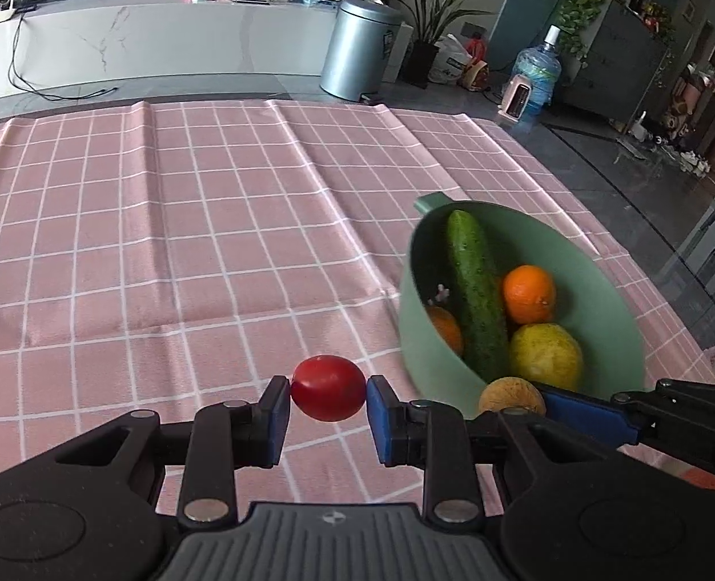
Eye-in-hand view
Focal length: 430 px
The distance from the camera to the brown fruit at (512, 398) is 15 centimetres.
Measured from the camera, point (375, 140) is 52 centimetres away.
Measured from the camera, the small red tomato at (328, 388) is 15 centimetres away.
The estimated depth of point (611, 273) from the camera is 48 centimetres.
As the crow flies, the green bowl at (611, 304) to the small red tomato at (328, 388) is 27 centimetres.
